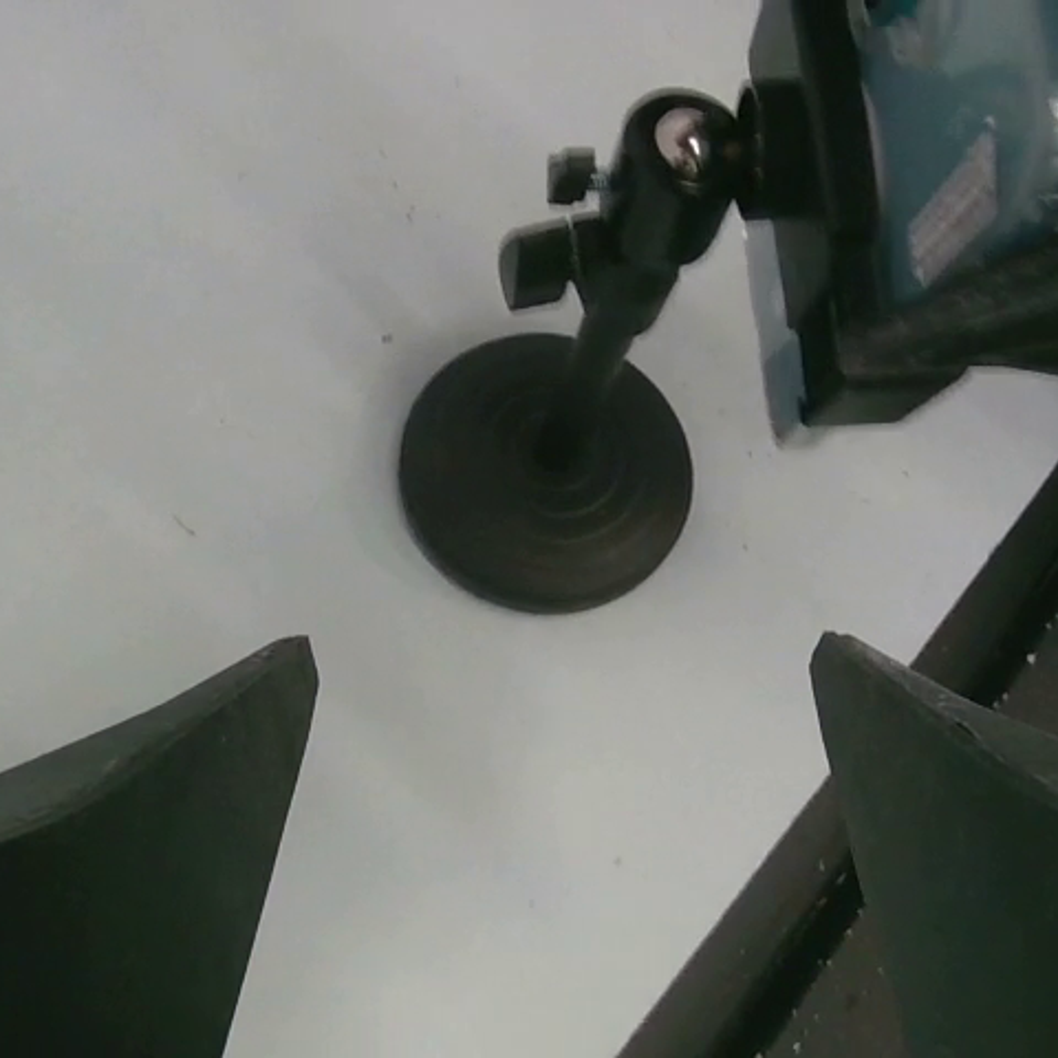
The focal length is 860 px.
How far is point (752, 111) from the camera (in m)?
0.166
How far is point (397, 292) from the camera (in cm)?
34.5
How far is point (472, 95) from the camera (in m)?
0.380
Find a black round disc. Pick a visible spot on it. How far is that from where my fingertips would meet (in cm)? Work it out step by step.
Where the fingertips would meet: pixel (561, 638), depth ≈ 14.9 cm
Black round disc: pixel (536, 538), depth ≈ 32.2 cm
Ahead = object depth - fingertip depth = 32.2 - 14.9 = 17.3 cm
Right of the fingertips ≈ -1.1 cm
Down from the fingertips ≈ -1.7 cm
Straight-line distance = √(ahead² + right² + down²) = √(17.3² + (-1.1)² + (-1.7)²) = 17.4 cm
